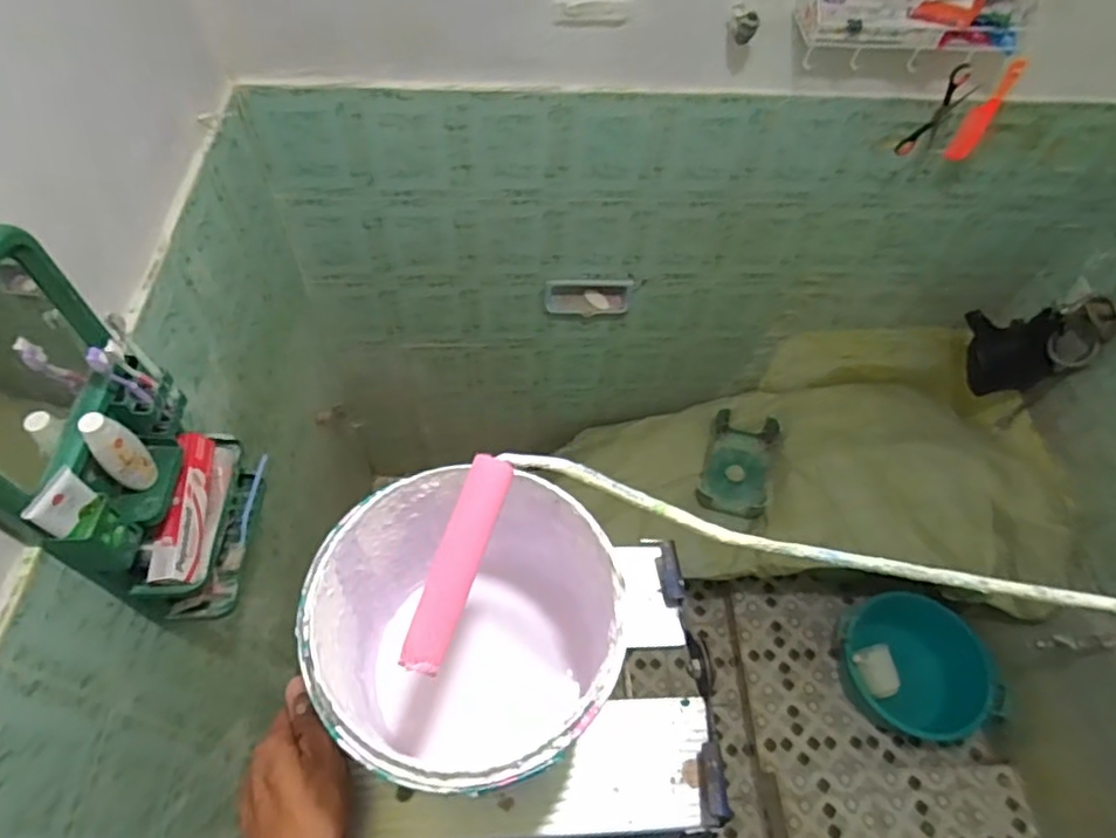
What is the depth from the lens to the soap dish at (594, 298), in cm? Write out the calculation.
Edges: (543, 298), (629, 298)
True size across the line of sight ≈ 22.3 cm
Apparent size = 629 − 543 = 86 px
Focal length ≈ 670 px
Distance = focal length × true size / apparent size = 670 × 22.3 / 86 = 173.7 cm
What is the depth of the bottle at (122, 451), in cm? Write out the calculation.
Edges: (86, 413), (151, 487)
True size across the line of sight ≈ 11.7 cm
Apparent size = √((151 − 86)² + (487 − 413)²) = 98 px
Distance = focal length × true size / apparent size = 670 × 11.7 / 98 = 80.0 cm
